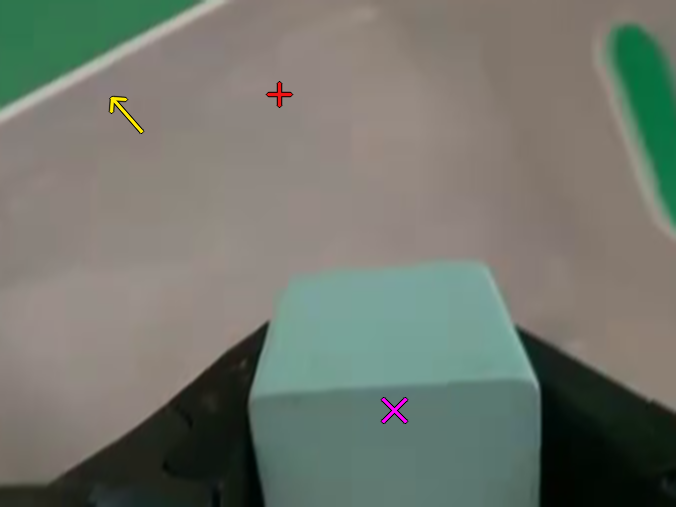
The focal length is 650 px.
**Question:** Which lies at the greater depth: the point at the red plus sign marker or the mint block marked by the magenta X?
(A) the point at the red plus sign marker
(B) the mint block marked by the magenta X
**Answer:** (A)

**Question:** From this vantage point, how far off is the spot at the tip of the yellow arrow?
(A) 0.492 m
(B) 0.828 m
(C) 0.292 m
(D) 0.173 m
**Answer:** (D)

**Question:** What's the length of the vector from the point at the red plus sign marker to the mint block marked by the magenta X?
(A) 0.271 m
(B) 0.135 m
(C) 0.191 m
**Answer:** (B)

